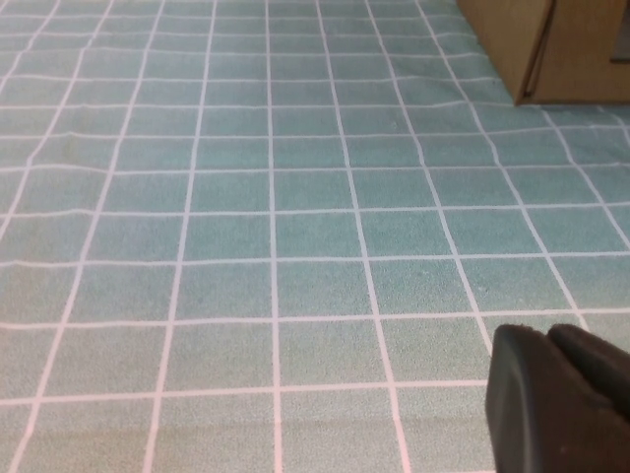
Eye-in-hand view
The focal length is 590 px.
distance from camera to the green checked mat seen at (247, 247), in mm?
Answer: About 308 millimetres
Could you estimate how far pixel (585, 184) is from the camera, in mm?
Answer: About 357 millimetres
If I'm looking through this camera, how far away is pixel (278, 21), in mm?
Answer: About 521 millimetres
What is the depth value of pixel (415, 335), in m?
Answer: About 0.269 metres
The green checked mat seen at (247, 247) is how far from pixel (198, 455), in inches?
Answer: About 4.5 inches
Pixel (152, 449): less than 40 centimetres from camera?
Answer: Yes
